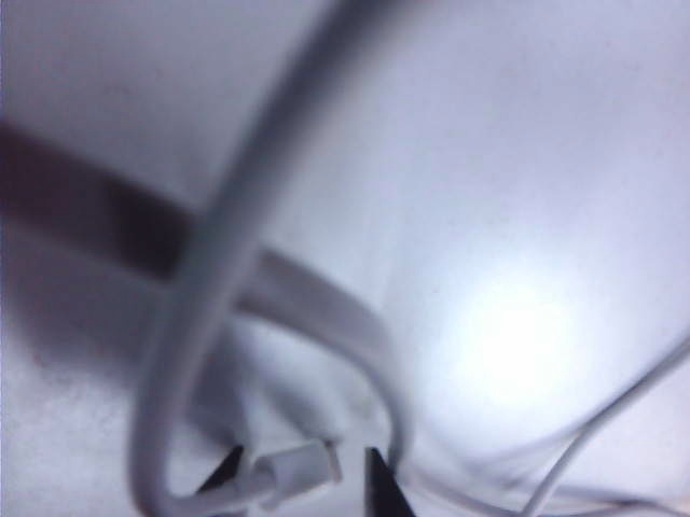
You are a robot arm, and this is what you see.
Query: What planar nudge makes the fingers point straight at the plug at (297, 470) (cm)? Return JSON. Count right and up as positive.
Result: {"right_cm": -0.3, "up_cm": -1.0}
